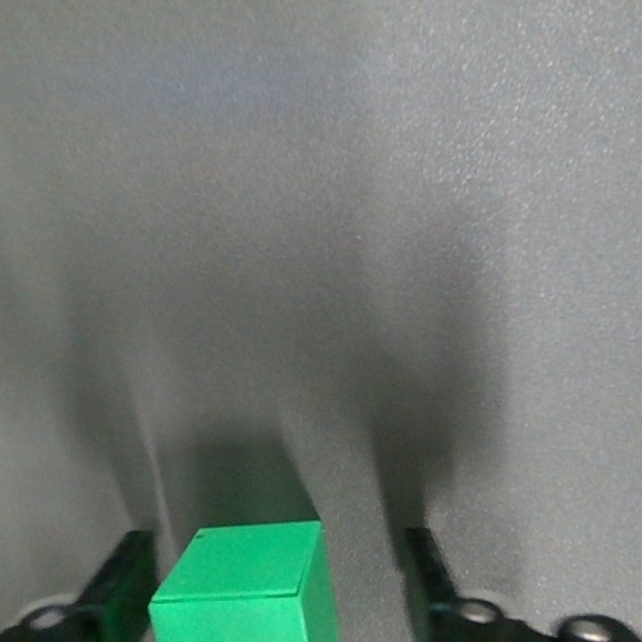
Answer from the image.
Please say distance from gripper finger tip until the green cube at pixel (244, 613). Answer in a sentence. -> The distance from the fingertips to the green cube at pixel (244, 613) is 4.6 centimeters.
